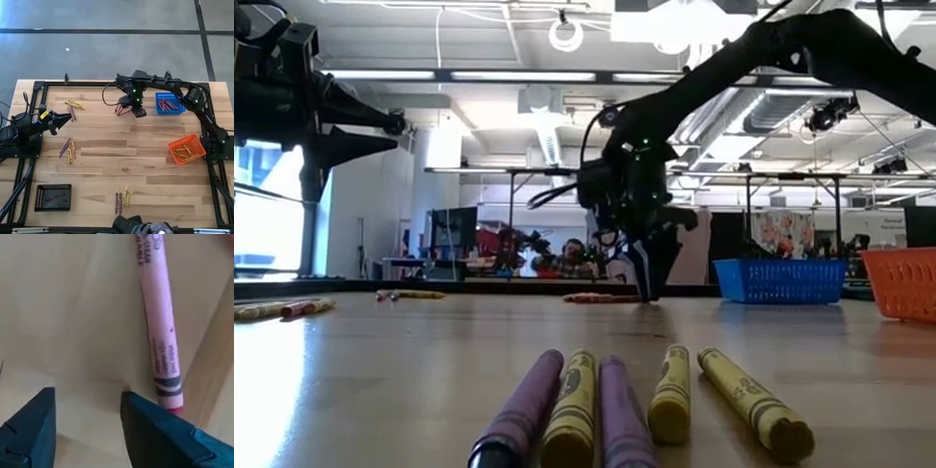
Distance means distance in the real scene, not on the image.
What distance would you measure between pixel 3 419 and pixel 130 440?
0.180 feet

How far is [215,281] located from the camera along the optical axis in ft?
0.313

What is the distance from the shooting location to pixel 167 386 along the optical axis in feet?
0.329

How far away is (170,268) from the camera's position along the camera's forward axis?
95 millimetres

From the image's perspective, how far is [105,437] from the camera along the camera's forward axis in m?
0.114

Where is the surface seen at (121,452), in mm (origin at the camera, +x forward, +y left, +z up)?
(115, -2, -39)

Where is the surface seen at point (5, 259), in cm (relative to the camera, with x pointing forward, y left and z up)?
(9.8, 3.9, 3.2)

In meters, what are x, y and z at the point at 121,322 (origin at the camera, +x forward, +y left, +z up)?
(0.101, -0.001, 0.010)

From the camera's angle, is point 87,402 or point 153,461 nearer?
point 153,461

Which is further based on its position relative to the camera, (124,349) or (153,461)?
(124,349)

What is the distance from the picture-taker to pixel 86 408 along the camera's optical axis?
0.365 feet

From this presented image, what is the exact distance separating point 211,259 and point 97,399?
0.060 meters

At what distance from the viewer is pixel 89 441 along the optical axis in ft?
0.378

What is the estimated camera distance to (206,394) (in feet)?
0.346

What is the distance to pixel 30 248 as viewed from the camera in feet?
0.318

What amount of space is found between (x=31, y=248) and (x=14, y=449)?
2.64 inches

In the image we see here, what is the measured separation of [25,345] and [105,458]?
5.4 cm

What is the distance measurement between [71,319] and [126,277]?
0.024 m

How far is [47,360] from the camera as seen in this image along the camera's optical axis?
4.23 inches

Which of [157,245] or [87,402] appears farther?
[87,402]
